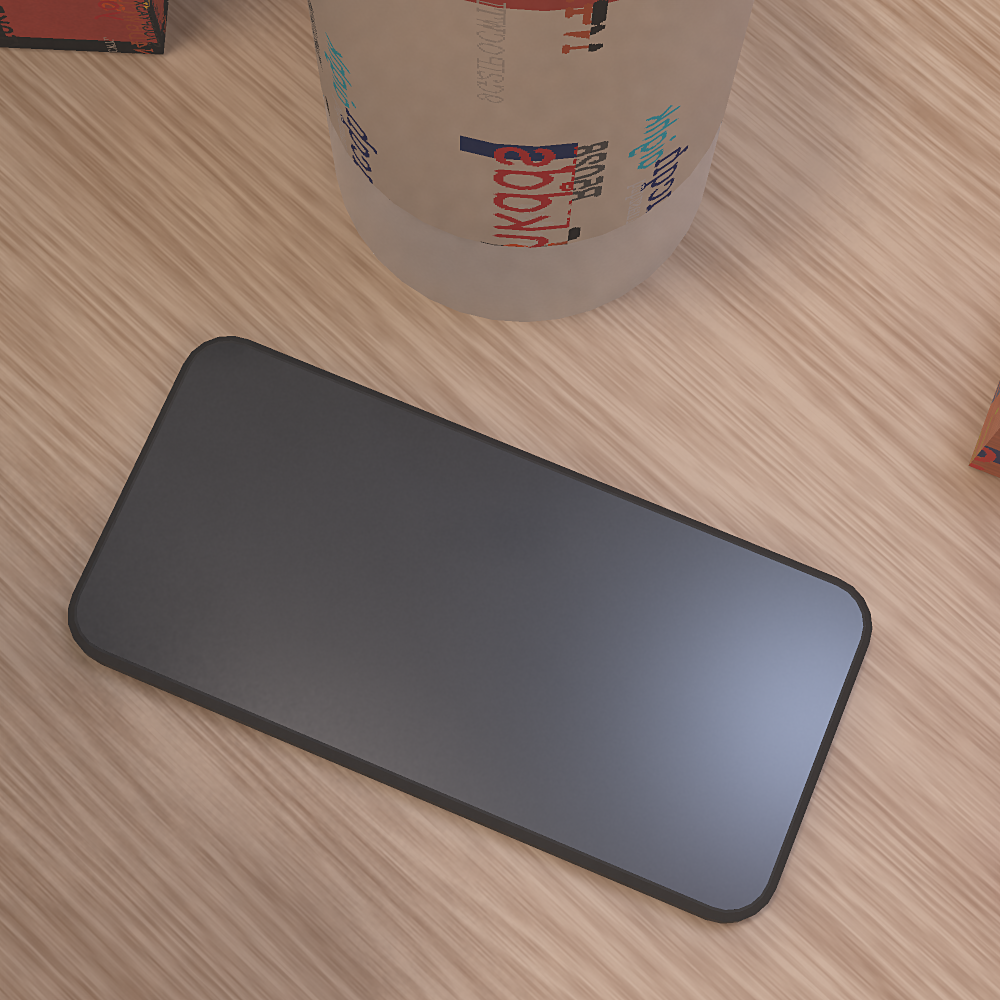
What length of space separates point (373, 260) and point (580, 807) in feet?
0.38

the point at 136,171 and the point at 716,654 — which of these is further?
the point at 136,171

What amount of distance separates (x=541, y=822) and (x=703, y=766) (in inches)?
1.24

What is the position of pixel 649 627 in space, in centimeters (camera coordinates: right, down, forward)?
(2.8, 2.4, 39.3)

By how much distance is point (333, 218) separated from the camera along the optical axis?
1.385ft

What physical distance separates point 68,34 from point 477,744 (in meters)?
0.17

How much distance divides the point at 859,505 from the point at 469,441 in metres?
0.08

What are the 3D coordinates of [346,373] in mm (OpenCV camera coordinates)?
(-30, -25, 414)

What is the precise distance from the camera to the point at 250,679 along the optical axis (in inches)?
15.35

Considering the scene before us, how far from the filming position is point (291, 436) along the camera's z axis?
40.2 cm

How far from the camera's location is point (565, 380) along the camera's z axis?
41.4 cm

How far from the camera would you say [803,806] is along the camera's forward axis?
38.6 centimetres

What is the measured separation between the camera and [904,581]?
404 mm

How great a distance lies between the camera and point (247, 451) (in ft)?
1.32

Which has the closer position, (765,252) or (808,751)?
(808,751)

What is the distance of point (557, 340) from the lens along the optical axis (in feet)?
1.36
